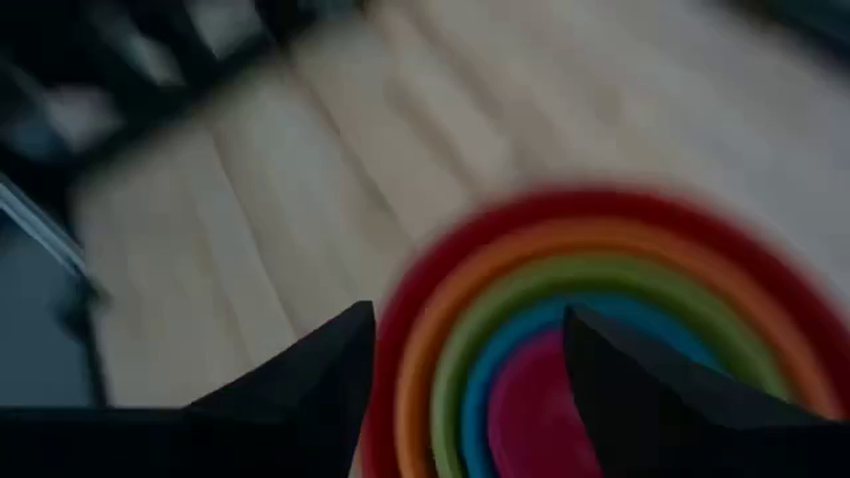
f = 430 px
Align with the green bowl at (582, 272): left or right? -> Right, no doubt.
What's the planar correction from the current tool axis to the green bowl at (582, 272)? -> You'd move 0.082 meters right and 0.054 meters down.
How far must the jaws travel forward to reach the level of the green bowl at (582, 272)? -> It's 0.143 meters.
